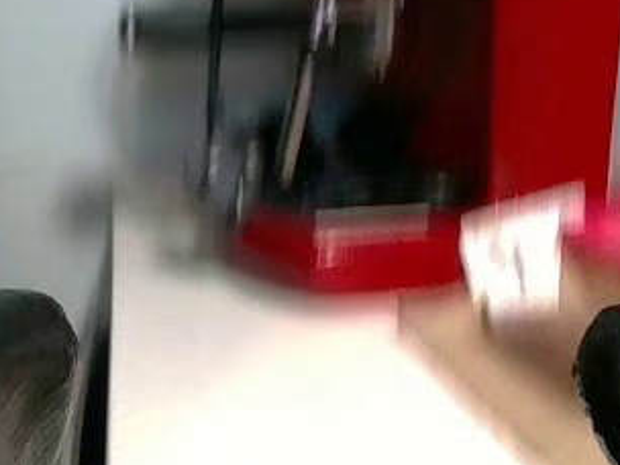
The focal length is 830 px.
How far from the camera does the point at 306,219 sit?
44.8 centimetres

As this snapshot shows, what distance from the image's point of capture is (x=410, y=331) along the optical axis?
1.341ft

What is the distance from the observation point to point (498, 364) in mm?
374

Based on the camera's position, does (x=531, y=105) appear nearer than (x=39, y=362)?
No

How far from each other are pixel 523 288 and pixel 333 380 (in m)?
0.134

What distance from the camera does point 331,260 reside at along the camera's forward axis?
1.427 feet

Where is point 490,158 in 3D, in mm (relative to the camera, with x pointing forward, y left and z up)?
(449, -96, 39)

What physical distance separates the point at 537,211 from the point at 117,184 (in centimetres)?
31.8

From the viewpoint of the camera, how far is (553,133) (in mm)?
447

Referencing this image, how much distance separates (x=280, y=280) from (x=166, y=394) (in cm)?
12.0

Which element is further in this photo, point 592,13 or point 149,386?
point 592,13

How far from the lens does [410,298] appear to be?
44.3cm

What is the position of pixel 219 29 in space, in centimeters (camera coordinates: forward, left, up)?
(47.4, 5.2, 11.5)

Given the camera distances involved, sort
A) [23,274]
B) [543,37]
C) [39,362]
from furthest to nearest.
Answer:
[23,274] > [543,37] > [39,362]

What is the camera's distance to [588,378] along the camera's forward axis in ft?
0.337

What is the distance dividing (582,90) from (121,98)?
0.326m

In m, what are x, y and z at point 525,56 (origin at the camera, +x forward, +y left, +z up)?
(0.436, -0.110, 0.090)

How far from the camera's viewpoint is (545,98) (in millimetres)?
442

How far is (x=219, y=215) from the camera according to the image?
458 millimetres

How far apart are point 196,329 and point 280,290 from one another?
65mm

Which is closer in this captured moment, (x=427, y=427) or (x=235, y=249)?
(x=427, y=427)

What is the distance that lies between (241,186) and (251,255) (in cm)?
4.1

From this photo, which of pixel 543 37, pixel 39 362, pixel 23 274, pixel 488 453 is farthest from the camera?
pixel 23 274
